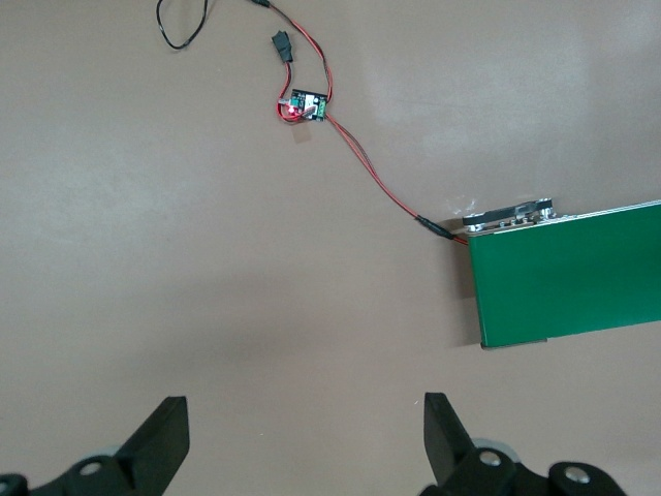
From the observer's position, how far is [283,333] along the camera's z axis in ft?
1.990

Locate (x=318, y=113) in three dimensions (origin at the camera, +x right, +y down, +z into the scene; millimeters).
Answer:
(-21, -189, 542)

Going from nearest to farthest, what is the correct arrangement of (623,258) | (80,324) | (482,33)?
(623,258)
(482,33)
(80,324)

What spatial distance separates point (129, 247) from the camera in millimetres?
598

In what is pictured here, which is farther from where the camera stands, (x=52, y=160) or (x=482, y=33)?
(x=52, y=160)

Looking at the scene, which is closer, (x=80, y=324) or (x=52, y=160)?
(x=52, y=160)

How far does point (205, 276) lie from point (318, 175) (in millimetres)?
227

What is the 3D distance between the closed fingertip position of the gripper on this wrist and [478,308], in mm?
407

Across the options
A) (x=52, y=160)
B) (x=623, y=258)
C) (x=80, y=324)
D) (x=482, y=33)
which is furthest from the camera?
(x=80, y=324)

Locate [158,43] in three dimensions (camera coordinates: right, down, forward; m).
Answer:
(-0.242, -0.288, 0.548)

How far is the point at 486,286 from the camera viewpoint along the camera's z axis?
510 millimetres

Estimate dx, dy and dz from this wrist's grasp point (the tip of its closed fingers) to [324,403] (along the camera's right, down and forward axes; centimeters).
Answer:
(-0.4, 17.2, 45.6)

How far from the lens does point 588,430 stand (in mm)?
604

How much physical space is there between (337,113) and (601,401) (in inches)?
22.73

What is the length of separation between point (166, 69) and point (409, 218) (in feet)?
1.306

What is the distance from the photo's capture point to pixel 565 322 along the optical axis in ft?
1.658

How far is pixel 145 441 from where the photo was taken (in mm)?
117

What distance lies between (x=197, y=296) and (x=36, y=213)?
0.891 feet

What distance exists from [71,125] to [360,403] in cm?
59.3

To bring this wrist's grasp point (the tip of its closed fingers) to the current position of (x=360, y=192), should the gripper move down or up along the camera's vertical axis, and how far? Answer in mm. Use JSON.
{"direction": "up", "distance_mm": 147}

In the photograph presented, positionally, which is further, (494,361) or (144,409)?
(144,409)

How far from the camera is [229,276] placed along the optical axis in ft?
1.957

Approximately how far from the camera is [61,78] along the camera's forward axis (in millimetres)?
562

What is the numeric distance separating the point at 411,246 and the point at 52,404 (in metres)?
0.629

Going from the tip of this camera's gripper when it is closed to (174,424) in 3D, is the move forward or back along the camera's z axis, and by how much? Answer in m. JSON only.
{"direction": "back", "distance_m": 0.026}

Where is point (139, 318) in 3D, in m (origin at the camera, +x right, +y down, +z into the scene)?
(-0.299, 0.102, 0.615)

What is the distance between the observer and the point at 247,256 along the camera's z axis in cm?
59.1
